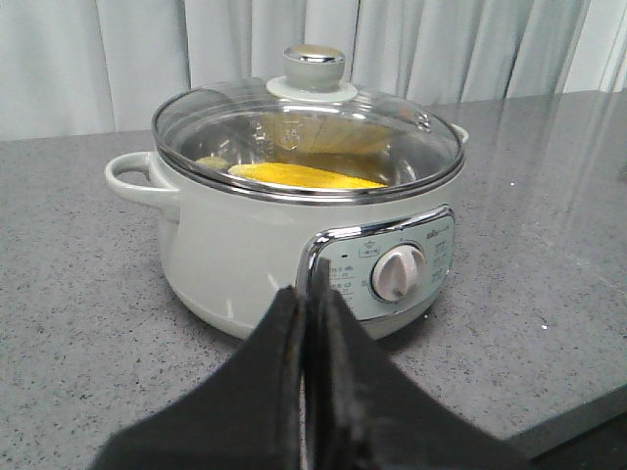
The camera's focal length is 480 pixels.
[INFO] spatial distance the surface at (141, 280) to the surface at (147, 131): 15.6 inches
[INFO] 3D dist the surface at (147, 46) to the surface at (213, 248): 20.0 inches
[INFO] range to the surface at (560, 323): 15.7 inches
